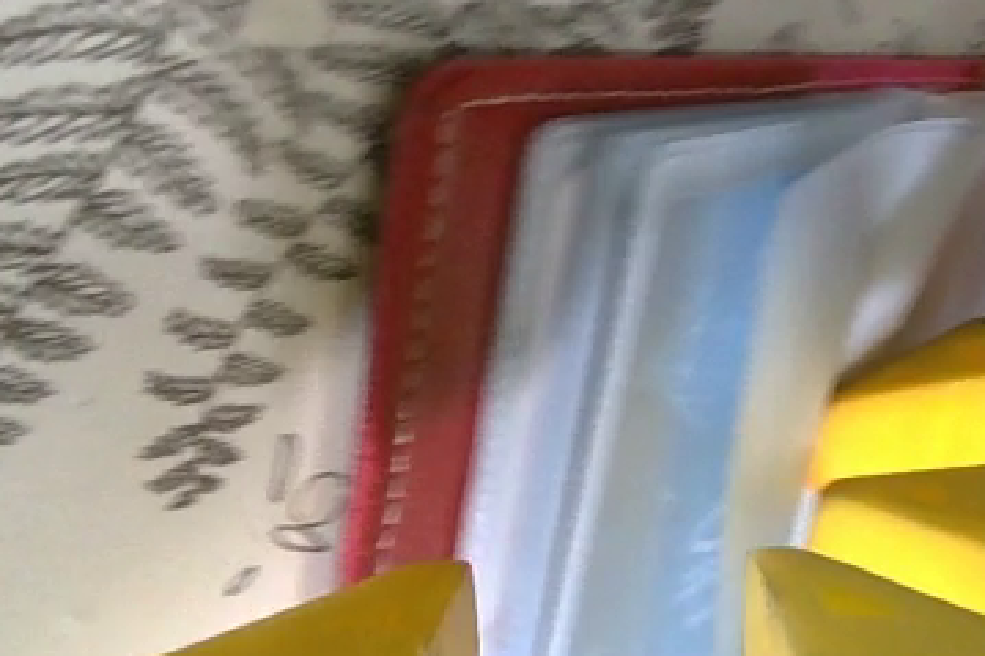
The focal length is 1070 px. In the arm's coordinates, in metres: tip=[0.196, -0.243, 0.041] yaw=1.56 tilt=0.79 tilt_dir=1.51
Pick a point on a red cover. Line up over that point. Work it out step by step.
Red cover: at (467, 119)
Spot straight below the gripper: (450, 486)
Offset right in the picture ≈ 0.007 m
Offset up in the picture ≈ 0.038 m
Picture right, in the arm's axes = (cos(yaw), sin(yaw)) = (cos(1.56), sin(1.56)) = (0.011, 1.000)
Picture up, in the arm's axes = (-sin(yaw), cos(yaw)) = (-1.000, 0.011)
Move = offset right · picture right + offset up · picture up = 0.007 · (0.011, 1.000) + 0.038 · (-1.000, 0.011) = (-0.038, 0.007) m
New position = tip + move = (0.196, -0.243) + (-0.038, 0.007) = (0.158, -0.236) m
Distance to move = √((-0.038)² + 0.007²) = 0.039 m
Already lined up (within 0.02 m)? 0.039 ≥ 0.02, so no
